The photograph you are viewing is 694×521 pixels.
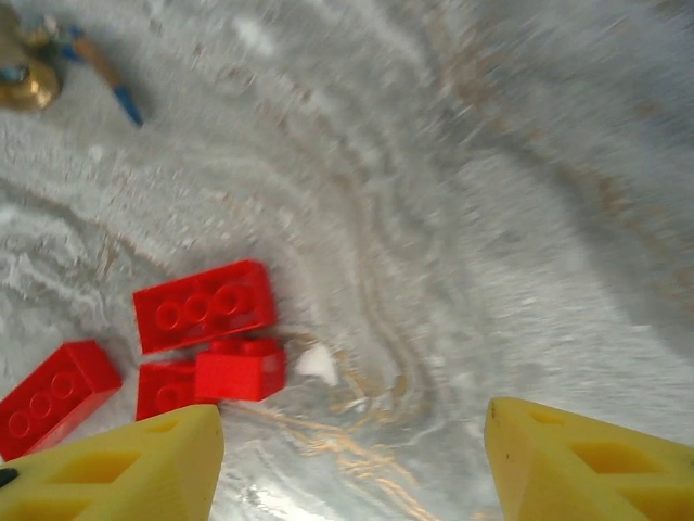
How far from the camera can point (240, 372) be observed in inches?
7.19

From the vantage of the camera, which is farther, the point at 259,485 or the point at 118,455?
the point at 259,485

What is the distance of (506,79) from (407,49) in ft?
0.170

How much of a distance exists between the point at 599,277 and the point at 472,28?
0.436 feet

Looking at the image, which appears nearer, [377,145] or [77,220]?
[377,145]

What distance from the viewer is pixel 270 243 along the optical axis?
0.218 metres

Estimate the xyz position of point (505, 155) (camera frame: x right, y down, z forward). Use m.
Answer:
(0.074, -0.049, 0.198)

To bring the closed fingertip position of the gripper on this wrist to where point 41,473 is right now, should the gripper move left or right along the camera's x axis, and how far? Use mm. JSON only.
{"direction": "left", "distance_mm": 47}

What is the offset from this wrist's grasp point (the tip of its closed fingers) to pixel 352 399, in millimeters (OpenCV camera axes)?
(1, 31, 109)

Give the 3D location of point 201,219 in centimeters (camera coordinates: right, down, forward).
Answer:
(-7.9, -2.2, 22.8)

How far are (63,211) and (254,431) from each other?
0.171 m

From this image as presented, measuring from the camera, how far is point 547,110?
196 millimetres

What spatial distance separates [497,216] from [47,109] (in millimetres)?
271

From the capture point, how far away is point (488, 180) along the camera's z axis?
0.198 meters

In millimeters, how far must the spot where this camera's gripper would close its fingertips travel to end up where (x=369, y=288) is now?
115

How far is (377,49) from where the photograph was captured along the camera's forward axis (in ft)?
0.708

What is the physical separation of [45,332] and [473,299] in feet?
0.784

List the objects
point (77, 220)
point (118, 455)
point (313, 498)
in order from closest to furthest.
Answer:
point (118, 455) → point (313, 498) → point (77, 220)

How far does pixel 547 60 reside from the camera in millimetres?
198

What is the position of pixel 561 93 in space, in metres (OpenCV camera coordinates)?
(0.099, -0.078, 0.195)

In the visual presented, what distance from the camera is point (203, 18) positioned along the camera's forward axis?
9.43 inches

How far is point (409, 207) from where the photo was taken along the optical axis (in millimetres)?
205

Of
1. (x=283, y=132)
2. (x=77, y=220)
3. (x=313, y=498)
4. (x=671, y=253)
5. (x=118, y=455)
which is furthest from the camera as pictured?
(x=77, y=220)

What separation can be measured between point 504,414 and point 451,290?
4.60 inches

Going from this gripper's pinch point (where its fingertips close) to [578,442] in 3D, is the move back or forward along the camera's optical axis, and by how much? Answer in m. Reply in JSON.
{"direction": "back", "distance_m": 0.024}

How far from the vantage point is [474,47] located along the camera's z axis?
20.6 centimetres

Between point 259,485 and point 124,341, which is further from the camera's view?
point 124,341
